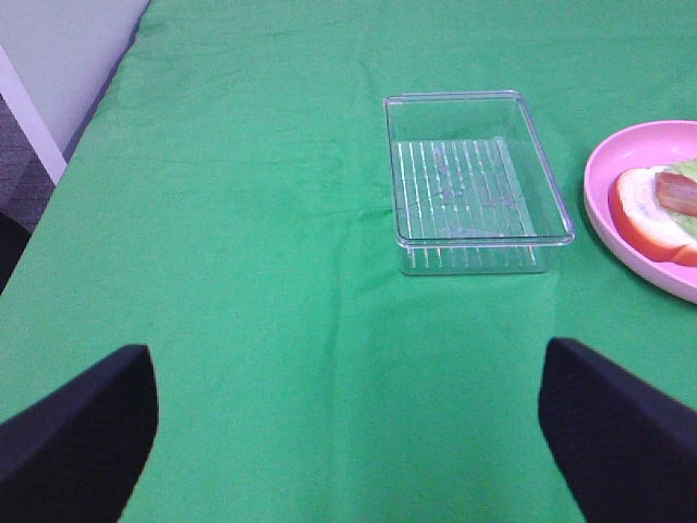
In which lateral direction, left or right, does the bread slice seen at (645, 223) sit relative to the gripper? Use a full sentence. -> With the gripper as reference, the bread slice seen at (645, 223) sits to the right.
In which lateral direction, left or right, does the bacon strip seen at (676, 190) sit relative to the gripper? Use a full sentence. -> With the gripper as reference, the bacon strip seen at (676, 190) sits to the right.
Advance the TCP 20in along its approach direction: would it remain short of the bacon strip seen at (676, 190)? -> No
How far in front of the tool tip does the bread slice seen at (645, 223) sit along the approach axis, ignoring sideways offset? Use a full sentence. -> To be level with the bread slice seen at (645, 223), the gripper must still advance 314mm.
